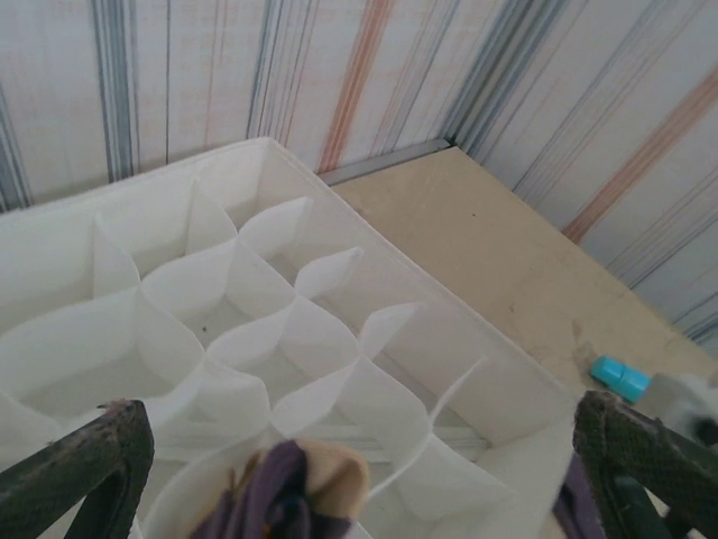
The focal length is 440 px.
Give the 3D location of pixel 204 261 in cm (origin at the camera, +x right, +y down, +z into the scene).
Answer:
(-10.3, -0.4, 30.0)

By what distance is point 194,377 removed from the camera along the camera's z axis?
0.245m

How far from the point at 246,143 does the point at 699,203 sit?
22.85 inches

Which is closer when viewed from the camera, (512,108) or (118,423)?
(118,423)

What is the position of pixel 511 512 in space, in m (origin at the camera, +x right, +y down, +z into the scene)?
(0.093, 0.146, 0.258)

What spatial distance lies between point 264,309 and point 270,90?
222mm

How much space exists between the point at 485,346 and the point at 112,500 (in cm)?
27.8

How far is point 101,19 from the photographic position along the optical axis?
0.902 ft

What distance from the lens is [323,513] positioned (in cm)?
20.5

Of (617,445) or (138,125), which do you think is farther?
(138,125)

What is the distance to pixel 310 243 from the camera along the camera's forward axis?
382mm

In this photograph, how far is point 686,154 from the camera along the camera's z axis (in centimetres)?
56.0

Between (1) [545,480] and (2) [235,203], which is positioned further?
(2) [235,203]

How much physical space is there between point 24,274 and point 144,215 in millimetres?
83

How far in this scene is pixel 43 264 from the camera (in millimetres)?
272

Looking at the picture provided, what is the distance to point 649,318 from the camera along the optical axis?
58.0 cm

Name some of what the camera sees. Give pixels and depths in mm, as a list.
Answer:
- white organizer [258,180]: 395 mm

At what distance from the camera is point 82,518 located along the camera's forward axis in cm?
7.7
